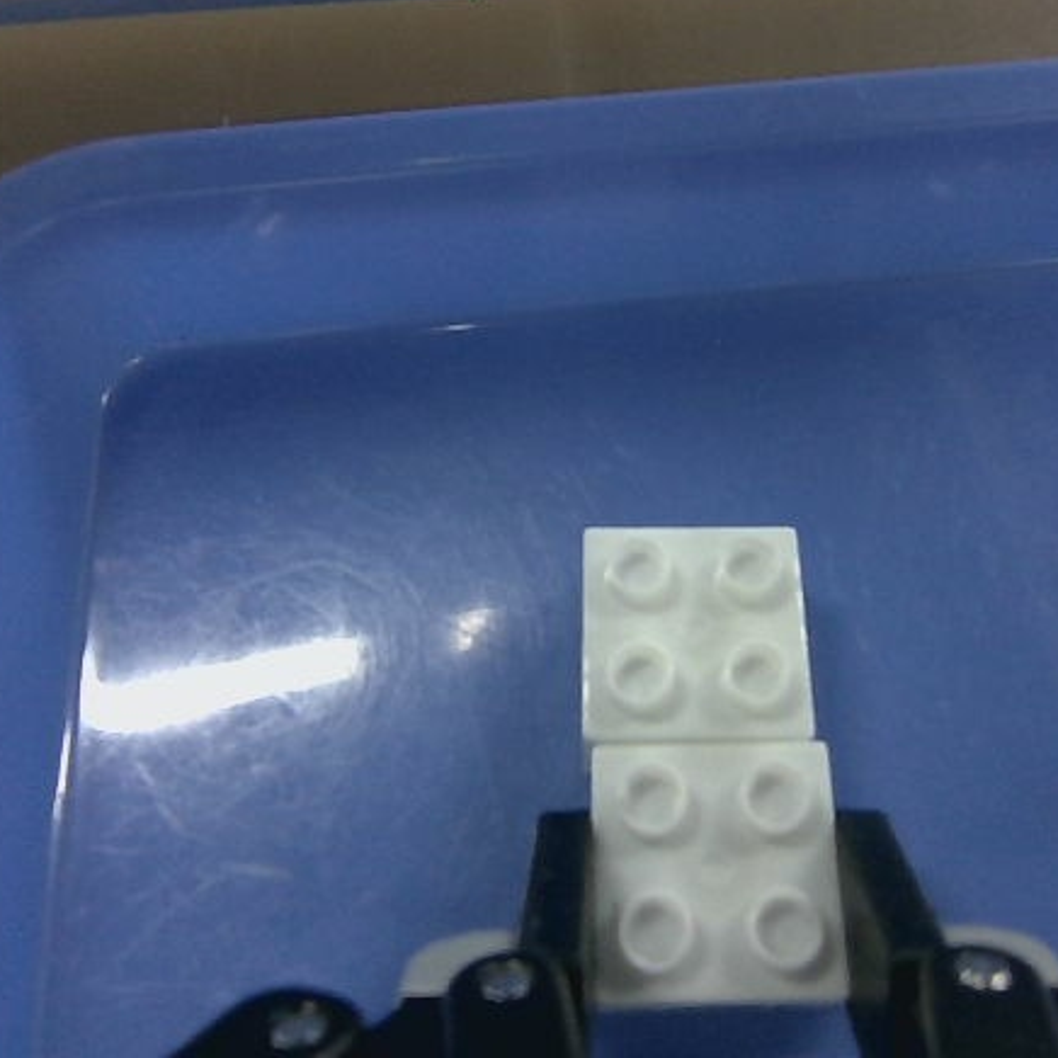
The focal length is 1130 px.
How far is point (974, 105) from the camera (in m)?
0.197
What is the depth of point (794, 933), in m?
0.139
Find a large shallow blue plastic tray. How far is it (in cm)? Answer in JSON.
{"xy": [248, 425], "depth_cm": 19.9}
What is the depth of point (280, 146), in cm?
19.1
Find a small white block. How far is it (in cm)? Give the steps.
Pixel: (697, 634)
Opposite edges: (584, 637), (805, 634)
Span in the image = √((805 - 584)² + (637 - 634)²) = 221 px
Physical span ≈ 3.1 cm
Depth = focal length · physical span / span in the image = 1130 · 3.1 / 221 = 15.9 cm
